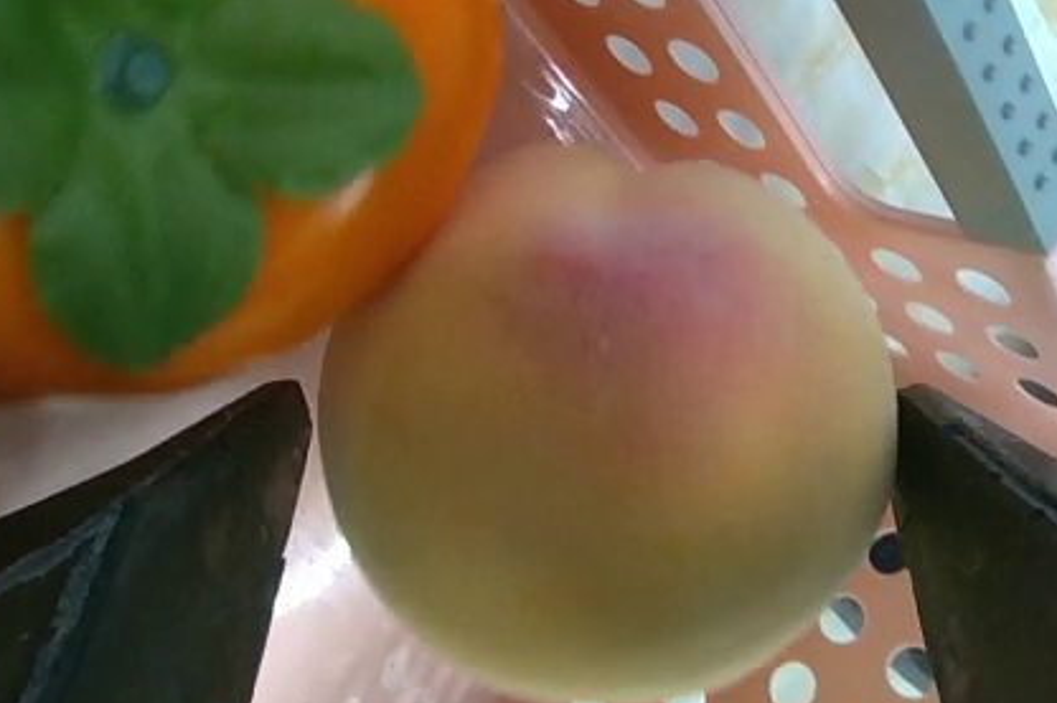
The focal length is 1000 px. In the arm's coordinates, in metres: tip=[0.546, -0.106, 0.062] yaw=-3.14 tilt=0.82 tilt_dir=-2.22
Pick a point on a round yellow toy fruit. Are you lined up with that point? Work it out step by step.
Round yellow toy fruit: at (608, 420)
Going straight down, the gripper lands at: (596, 410)
Offset right in the image ≈ -0.021 m
Offset up in the image ≈ 0.016 m
Image right, in the arm's axes = (cos(yaw), sin(yaw)) = (cos(-3.14), sin(-3.14)) = (-1.000, -0.002)
Image up, in the arm's axes = (-sin(yaw), cos(yaw)) = (0.002, -1.000)
Move = offset right · image right + offset up · image up = -0.021 · (-1.000, -0.002) + 0.016 · (0.002, -1.000) = (0.021, -0.016) m
Target = tip + move = (0.546, -0.106) + (0.021, -0.016) = (0.567, -0.122) m
Distance to move = √(0.021² + (-0.016)²) = 0.026 m
Lined up (within 0.02 m)? 0.026 ≥ 0.02, so no
